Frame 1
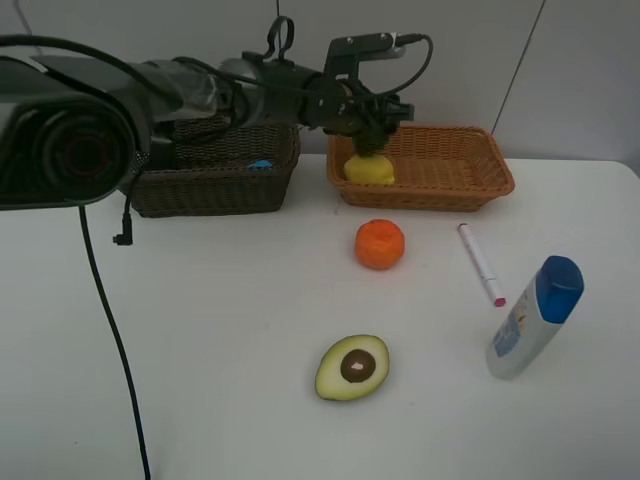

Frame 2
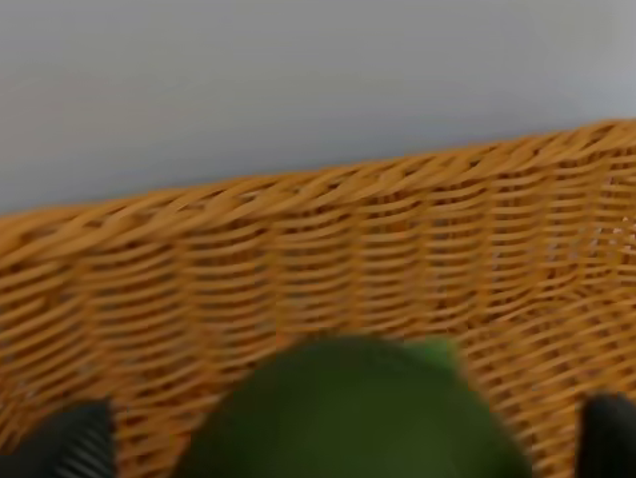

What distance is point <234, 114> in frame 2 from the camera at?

0.295 m

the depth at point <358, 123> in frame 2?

0.322 m

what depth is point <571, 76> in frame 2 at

0.346 m

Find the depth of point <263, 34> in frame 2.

0.272 m

